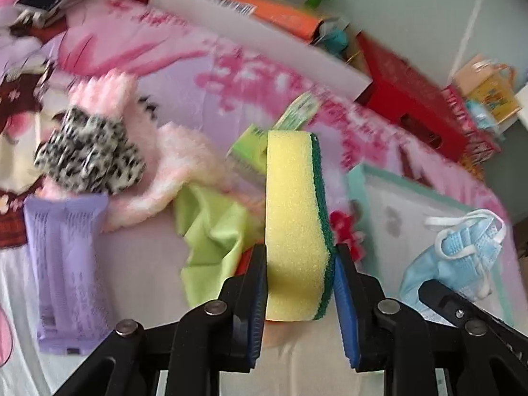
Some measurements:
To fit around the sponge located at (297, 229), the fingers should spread 0.03 metres.
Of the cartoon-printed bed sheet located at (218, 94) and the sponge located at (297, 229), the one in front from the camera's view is the sponge.
